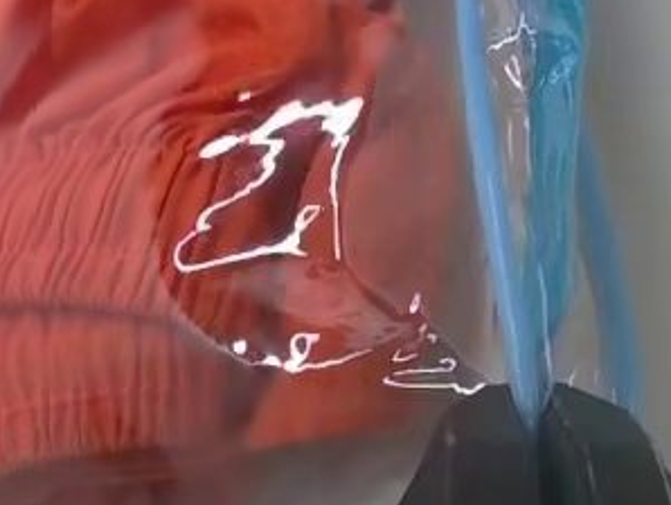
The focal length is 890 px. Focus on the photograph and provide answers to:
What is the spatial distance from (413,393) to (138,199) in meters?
0.04

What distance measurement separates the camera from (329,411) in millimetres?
115

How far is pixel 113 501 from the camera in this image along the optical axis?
0.438 feet

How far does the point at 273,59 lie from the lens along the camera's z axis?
12.7 centimetres

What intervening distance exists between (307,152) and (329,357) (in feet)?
0.09

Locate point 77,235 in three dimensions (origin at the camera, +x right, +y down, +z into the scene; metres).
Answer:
(-0.034, -0.002, 0.127)

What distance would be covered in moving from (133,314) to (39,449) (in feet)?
0.08

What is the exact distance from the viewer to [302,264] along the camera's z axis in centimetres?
11.6

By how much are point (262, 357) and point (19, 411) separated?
0.117ft

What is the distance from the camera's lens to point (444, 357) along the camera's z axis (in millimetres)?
115

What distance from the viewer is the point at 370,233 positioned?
0.12 meters

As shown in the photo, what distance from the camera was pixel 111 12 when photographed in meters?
0.14

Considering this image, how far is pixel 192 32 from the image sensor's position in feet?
0.44

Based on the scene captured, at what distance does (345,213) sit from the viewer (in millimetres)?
117

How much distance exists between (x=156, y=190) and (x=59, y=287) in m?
0.02

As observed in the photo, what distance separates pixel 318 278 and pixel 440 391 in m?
0.02

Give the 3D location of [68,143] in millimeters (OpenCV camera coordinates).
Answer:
(-37, -15, 135)

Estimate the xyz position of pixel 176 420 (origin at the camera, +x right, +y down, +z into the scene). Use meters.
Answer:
(-0.021, 0.022, 0.119)
